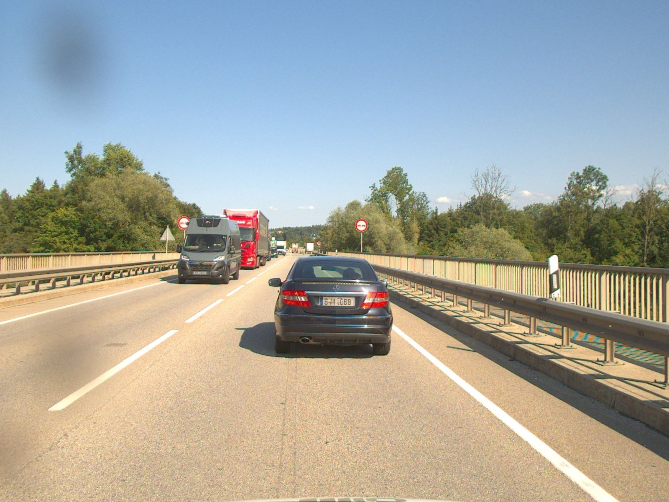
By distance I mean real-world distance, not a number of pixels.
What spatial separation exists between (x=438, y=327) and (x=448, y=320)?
2.71 feet

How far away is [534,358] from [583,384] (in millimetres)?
1581

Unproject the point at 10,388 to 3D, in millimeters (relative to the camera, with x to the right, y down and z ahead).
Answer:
(-3504, 1408, 7210)

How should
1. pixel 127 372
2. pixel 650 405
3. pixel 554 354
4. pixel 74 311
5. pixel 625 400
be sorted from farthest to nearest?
1. pixel 74 311
2. pixel 554 354
3. pixel 127 372
4. pixel 625 400
5. pixel 650 405

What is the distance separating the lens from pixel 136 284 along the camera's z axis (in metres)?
26.2

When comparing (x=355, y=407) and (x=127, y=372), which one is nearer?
(x=355, y=407)

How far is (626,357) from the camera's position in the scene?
8505mm

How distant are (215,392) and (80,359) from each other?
2932 mm

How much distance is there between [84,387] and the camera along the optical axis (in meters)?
7.28

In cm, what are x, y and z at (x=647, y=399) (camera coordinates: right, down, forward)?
(287, 130, 628)

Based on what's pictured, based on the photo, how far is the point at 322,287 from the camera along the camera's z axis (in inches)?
342

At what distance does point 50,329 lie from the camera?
12.1m

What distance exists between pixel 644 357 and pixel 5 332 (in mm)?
10057

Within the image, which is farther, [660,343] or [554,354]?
[554,354]

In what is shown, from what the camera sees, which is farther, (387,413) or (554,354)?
(554,354)

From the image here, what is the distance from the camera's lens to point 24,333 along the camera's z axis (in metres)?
11.4

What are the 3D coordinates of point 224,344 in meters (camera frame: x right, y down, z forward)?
(-1.74, 1.41, 10.64)

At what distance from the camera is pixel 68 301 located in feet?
58.4

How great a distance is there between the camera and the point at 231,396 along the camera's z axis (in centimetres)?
696

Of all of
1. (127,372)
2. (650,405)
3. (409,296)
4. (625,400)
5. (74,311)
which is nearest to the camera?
(650,405)

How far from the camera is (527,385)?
309 inches

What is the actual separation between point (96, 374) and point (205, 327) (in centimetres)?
483

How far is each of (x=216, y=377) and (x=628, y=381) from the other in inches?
179
